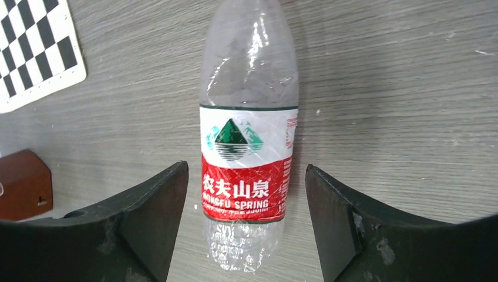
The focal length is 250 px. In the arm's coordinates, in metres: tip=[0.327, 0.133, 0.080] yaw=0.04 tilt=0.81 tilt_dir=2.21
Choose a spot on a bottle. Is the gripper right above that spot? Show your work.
Bottle: at (249, 85)
Where the gripper would land: (257, 163)
Gap right in the picture ≈ 0.001 m
Gap up in the picture ≈ 0.048 m
Picture right, in the arm's axes = (cos(yaw), sin(yaw)) = (cos(0.04), sin(0.04)) = (0.999, 0.040)
Picture up, in the arm's axes = (-sin(yaw), cos(yaw)) = (-0.040, 0.999)
Move = gap right · picture right + gap up · picture up = 0.001 · (0.999, 0.040) + 0.048 · (-0.040, 0.999) = (-0.001, 0.048) m
Goal = tip + move = (0.327, 0.133) + (-0.001, 0.048) = (0.326, 0.181) m
Length of the move = √((-0.001)² + 0.048²) = 0.048 m
Lined up (within 0.02 m)? 0.048 ≥ 0.02, so no
